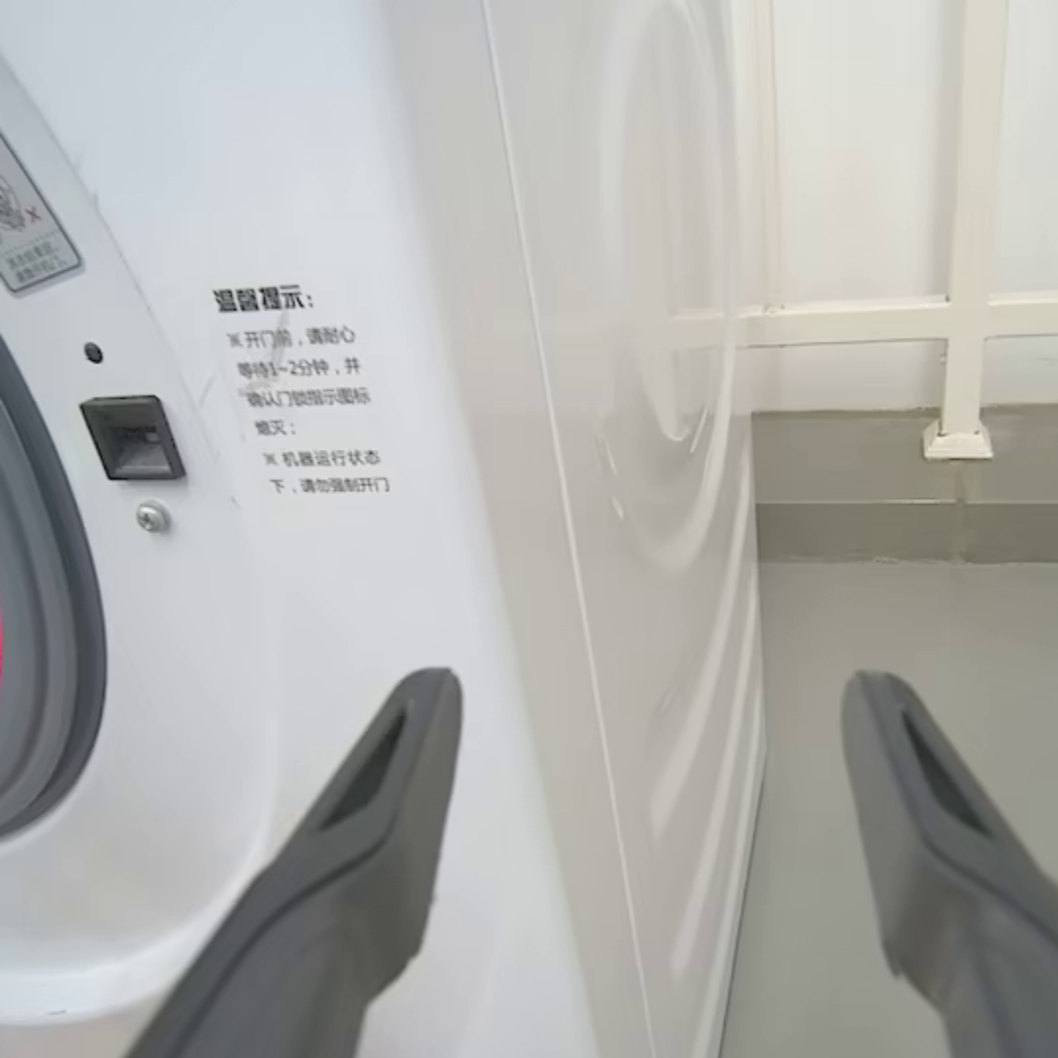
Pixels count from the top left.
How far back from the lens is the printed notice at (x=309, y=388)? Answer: approx. 8.0 inches
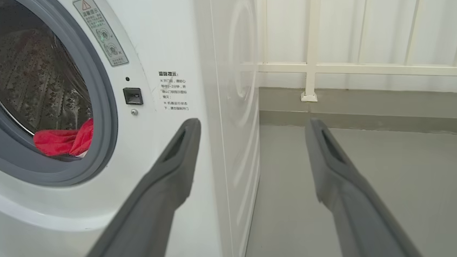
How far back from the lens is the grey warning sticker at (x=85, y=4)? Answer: approx. 11.4 inches
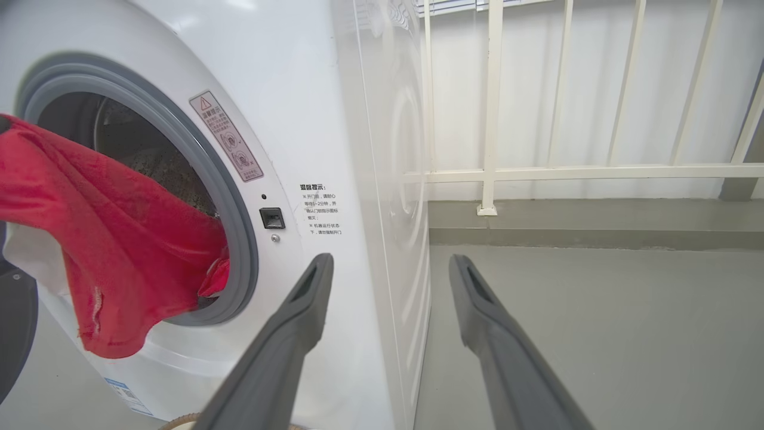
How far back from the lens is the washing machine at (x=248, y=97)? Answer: approx. 8.5 inches
